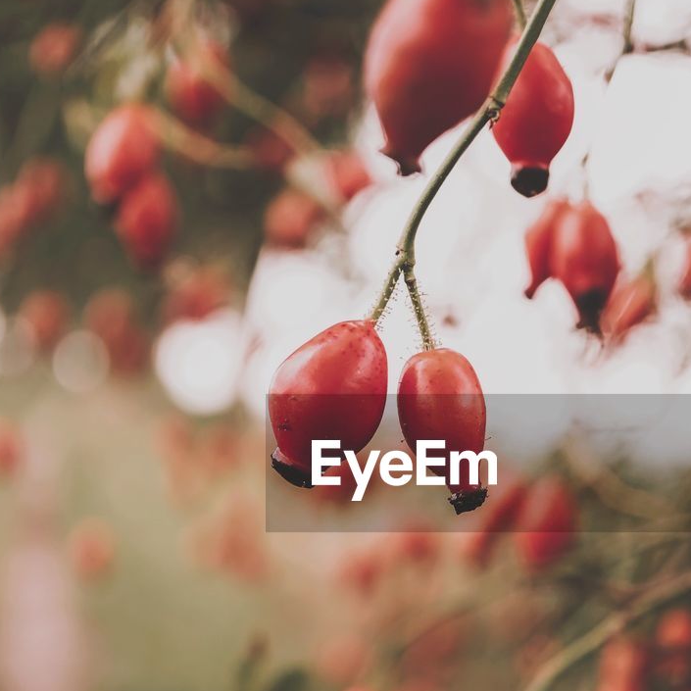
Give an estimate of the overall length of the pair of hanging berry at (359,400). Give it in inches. 1.1 inches
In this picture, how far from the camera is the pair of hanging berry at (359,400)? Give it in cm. 16.8 centimetres
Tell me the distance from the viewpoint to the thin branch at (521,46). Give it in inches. 6.0 inches
